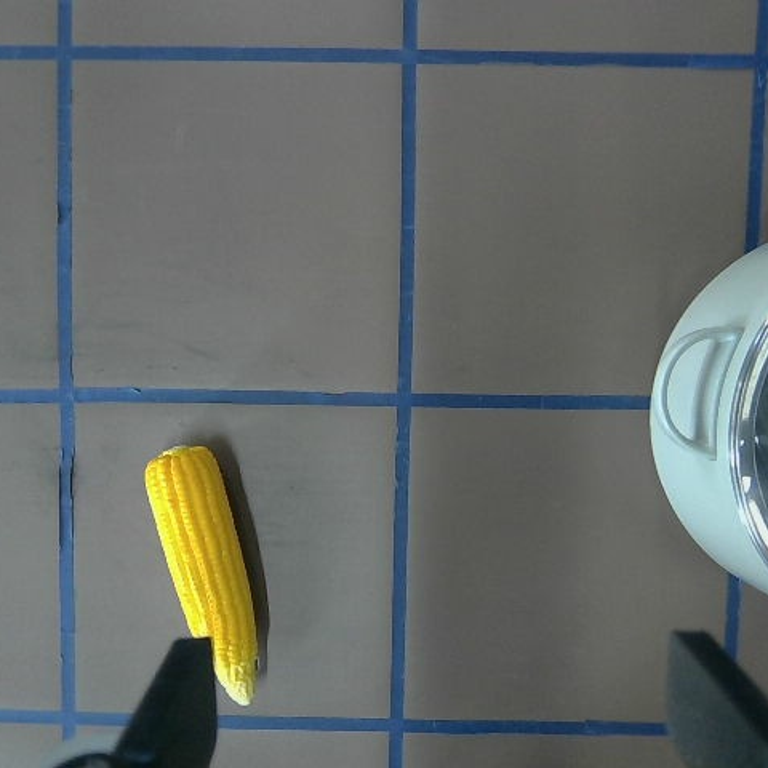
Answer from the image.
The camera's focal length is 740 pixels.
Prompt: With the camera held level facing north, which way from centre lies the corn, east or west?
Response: west

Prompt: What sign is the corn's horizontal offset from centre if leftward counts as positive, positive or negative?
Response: positive

